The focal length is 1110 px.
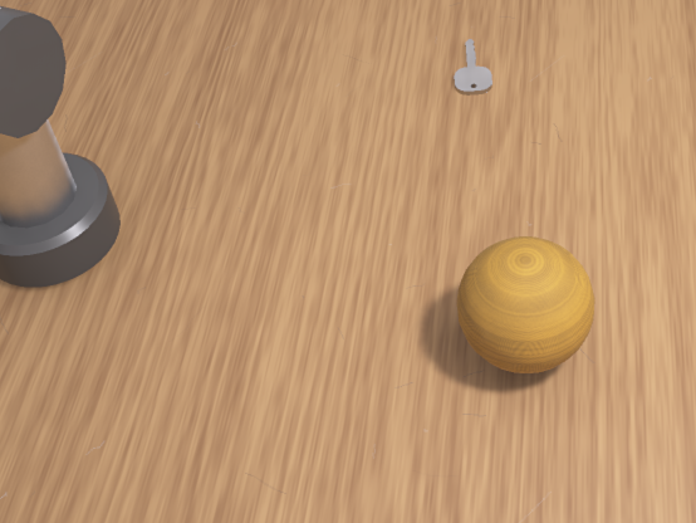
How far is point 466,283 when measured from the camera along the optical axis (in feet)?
1.738

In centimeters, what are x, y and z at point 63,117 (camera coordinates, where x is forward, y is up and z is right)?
(72.5, 9.4, -18.5)

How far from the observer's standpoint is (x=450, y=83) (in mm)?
704

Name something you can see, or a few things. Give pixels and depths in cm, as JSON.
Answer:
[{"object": "key", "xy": [473, 76], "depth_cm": 70.1}, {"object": "ball", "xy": [525, 304], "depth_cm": 50.8}]

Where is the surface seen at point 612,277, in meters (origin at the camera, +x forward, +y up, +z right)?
(0.588, -0.008, 0.141)

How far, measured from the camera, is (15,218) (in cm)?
60.8

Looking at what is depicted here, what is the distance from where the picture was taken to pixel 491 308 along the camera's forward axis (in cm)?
51.4

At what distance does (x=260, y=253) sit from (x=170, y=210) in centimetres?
6.8

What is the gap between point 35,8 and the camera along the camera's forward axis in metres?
0.810

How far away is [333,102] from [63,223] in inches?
7.53

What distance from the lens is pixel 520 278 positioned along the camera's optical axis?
511 millimetres

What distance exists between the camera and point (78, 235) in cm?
61.0

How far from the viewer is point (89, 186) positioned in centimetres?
62.8

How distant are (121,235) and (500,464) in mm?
264
